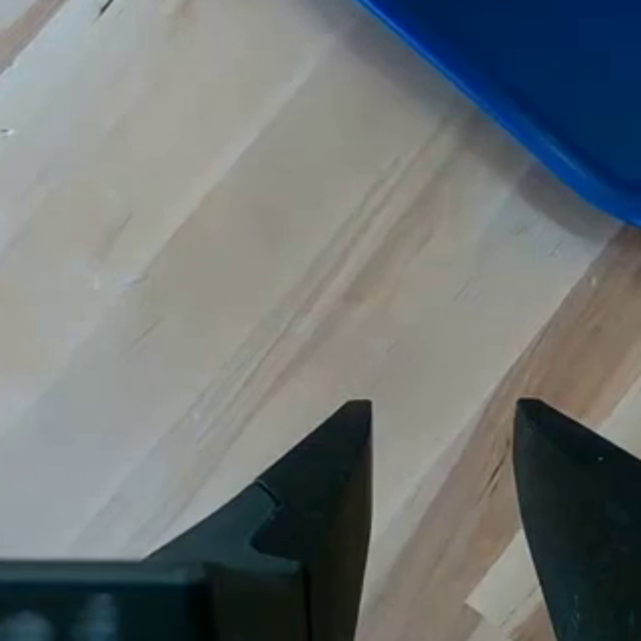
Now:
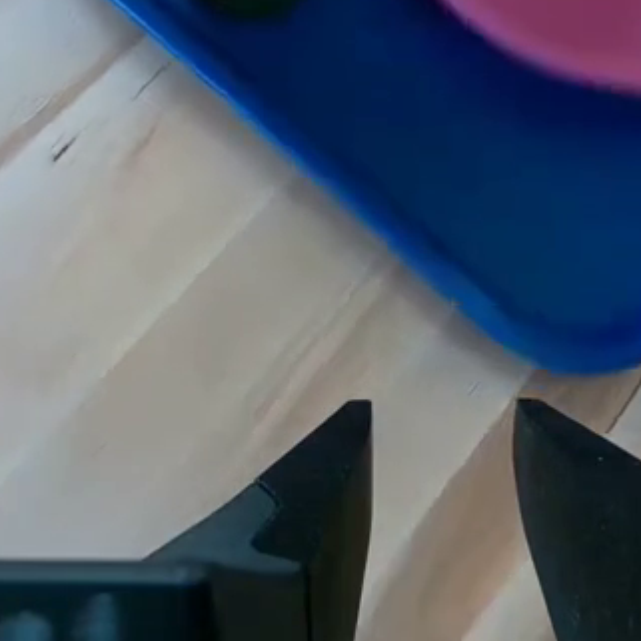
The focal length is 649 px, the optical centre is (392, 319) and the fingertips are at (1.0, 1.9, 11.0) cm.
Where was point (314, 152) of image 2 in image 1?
out of view
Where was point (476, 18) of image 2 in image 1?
out of view
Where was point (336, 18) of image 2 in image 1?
out of view
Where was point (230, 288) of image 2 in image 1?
[292, 146]
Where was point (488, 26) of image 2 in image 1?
out of view
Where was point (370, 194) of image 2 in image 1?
[439, 36]
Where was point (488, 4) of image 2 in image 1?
out of view
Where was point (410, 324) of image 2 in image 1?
[483, 183]
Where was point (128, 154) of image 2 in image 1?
[180, 2]
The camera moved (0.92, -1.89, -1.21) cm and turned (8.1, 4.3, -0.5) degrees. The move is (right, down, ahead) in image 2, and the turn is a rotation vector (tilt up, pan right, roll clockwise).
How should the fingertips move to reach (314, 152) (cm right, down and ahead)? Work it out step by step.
Same point in image 1: out of view, so can't triangulate
Depth ~ 27.0 cm
Right of the camera = (x - centre x) * depth / focal length = (314 - 392) * 27.0 / 649 = -3.2 cm
Down from the camera = (y - centre y) * depth / focal length = (152 - 319) * 27.0 / 649 = -6.9 cm
Offset = (right, down, depth) - fingertips = (-3.2, -6.9, 27.0) - (1.0, 1.9, 11.0) = (-4.2, -8.8, 16.0) cm
Between the fingers? no
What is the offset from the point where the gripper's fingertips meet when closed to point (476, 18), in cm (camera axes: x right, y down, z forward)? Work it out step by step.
Same point in image 1: out of view, so can't triangulate
Depth ~ 29.1 cm
Right of the camera = (x - centre x) * depth / focal length = (476 - 392) * 29.1 / 649 = 3.8 cm
Down from the camera = (y - centre y) * depth / focal length = (18 - 319) * 29.1 / 649 = -13.5 cm
Offset = (right, down, depth) - fingertips = (3.8, -13.5, 29.1) - (1.0, 1.9, 11.0) = (2.8, -15.4, 18.1) cm
Between the fingers? no
